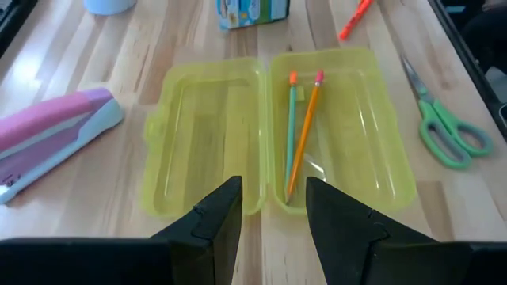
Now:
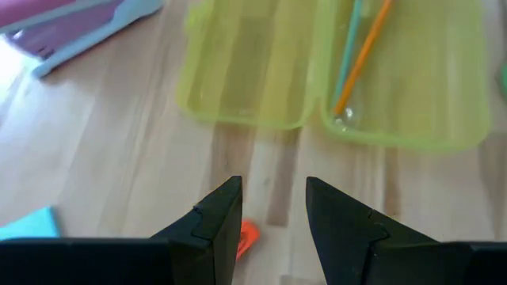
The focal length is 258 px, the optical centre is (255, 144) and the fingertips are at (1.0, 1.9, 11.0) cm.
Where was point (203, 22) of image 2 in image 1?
[161, 126]
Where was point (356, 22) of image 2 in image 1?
[293, 108]
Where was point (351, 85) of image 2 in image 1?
[298, 166]
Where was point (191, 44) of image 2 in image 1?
[151, 150]
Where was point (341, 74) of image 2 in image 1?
[288, 157]
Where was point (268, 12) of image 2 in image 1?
[218, 109]
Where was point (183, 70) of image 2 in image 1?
[146, 174]
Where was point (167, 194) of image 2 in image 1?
out of view
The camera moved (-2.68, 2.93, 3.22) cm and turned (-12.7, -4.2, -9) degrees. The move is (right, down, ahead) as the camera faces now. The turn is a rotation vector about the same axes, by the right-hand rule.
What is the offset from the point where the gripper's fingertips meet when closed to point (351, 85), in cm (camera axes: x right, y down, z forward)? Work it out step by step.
Same point in image 1: (298, 166)
Lens distortion: small
With the camera's turn undone = (298, 166) rotated by (12.7, 4.2, 9) degrees = (318, 117)
Shift in x = 318 - 351 = -33 px
Pixels from centre = 318 - 255 = 63 px
Depth = (focal length * move right - pixels from centre * move ahead) / shift = (258 * (-2.68) - 63 * 3.22) / (-33) = (-691.44 - 202.86) / (-33) = -894.3 / (-33) = 27.1 cm
Right of the camera: about 10.2 cm
Down from the camera: about -6.3 cm
Offset = (right, down, depth) - fingertips = (10.2, -6.3, 27.1) - (1.0, 1.9, 11.0) = (9.2, -8.2, 16.1) cm
Between the fingers? no
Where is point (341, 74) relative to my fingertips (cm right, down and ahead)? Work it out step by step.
Same point in image 1: (288, 157)
Lens distortion: small
With the camera's turn undone = (288, 157) rotated by (12.7, 4.2, 9) degrees = (310, 106)
Shift in y = 106 - 74 = 32 px
Pixels from centre = 106 - 144 = -38 px
Depth = (focal length * move down - pixels from centre * move ahead) / shift = (258 * 2.93 - (-38) * 3.22) / 32 = (755.94 - (-122.36)) / 32 = 878.3 / 32 = 27.4 cm
Right of the camera = (x - centre x) * depth / focal length = (341 - 255) * 27.4 / 258 = 9.1 cm
Down from the camera = (y - centre y) * depth / focal length = (74 - 144) * 27.4 / 258 = -7.4 cm
Offset = (right, down, depth) - fingertips = (9.1, -7.4, 27.4) - (1.0, 1.9, 11.0) = (8.1, -9.3, 16.4) cm
Between the fingers? no
